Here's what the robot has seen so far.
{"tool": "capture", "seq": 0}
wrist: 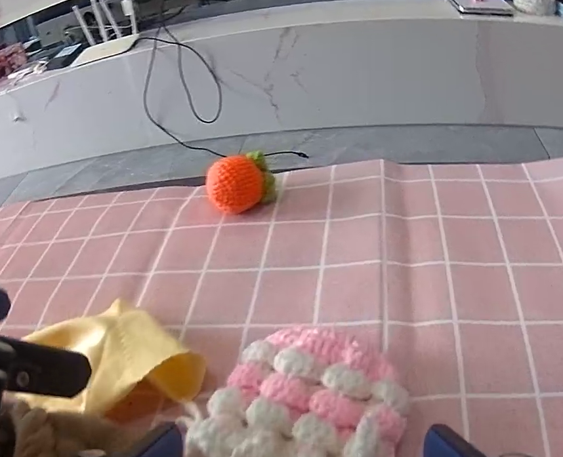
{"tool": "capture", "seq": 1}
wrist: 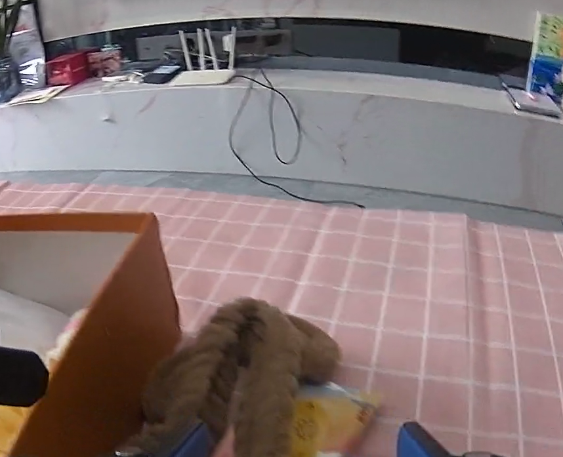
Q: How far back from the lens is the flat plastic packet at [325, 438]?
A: 0.282m or so.
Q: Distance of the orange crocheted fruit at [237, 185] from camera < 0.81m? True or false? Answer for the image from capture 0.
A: true
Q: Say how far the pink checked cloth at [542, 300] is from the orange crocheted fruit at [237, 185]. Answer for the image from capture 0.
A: My estimate is 0.210m.
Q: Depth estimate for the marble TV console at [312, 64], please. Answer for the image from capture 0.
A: I'd estimate 1.219m.
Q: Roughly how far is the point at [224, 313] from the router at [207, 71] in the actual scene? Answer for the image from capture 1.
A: It's about 1.422m.
